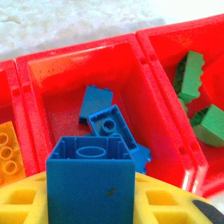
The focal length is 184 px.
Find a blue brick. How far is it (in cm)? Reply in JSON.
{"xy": [90, 184], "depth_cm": 6.4}
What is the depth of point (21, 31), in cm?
27.1
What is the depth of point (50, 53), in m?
0.172
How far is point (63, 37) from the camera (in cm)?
27.2
